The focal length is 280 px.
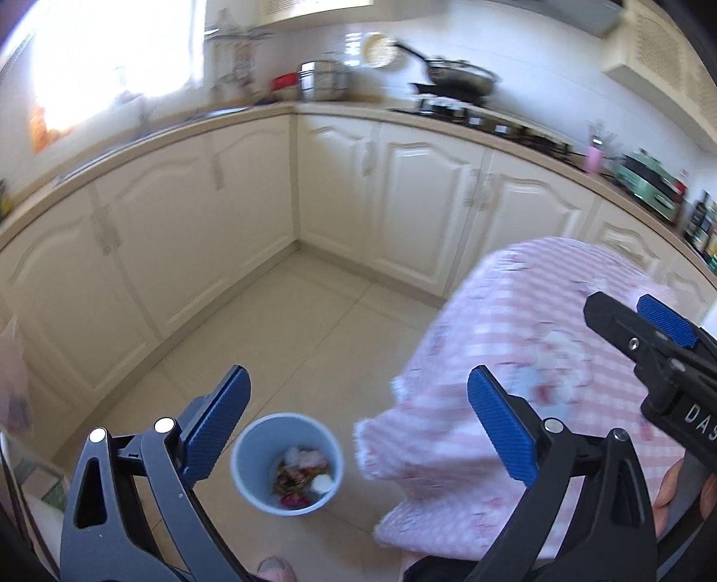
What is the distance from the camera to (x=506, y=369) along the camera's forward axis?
195mm

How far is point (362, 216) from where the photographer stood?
3.816 feet

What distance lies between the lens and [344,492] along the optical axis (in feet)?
2.153

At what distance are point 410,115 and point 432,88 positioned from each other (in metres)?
0.221

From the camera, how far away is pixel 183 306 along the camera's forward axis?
36.85 inches

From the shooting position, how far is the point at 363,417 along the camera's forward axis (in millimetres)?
849

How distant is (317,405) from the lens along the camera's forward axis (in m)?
0.872

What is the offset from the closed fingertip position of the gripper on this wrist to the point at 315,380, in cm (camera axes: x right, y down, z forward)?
(-15.1, 28.0, 81.4)

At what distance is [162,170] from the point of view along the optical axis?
0.634m

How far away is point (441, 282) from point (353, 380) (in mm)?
549

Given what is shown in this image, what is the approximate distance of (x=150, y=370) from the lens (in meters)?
0.861

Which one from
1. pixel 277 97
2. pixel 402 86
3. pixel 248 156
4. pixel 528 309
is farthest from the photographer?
pixel 277 97

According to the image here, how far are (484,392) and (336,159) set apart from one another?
1.127 m

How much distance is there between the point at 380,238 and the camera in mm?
1186

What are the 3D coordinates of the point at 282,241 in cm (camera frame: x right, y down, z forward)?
(-38.2, -25.8, 135.5)

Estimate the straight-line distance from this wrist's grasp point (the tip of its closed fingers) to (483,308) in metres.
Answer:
0.182

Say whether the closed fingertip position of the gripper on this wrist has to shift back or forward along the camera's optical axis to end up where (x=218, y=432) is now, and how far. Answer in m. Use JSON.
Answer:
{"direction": "back", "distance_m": 0.052}

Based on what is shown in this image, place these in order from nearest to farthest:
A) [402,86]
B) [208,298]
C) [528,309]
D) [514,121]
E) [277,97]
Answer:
[528,309]
[514,121]
[208,298]
[402,86]
[277,97]

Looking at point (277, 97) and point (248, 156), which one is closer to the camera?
point (248, 156)

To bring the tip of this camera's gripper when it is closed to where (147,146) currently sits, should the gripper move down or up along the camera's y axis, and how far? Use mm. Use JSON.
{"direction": "up", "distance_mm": 458}

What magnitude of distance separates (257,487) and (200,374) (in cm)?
52.2

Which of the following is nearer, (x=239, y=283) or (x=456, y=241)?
(x=456, y=241)

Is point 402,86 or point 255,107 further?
point 402,86

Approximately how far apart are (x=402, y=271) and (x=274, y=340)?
2.046 feet

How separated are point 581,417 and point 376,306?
42.93 inches

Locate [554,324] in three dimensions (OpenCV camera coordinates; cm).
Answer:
(20.2, 3.3, 23.2)

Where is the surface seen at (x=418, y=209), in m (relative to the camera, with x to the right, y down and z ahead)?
(0.229, -0.314, 1.005)
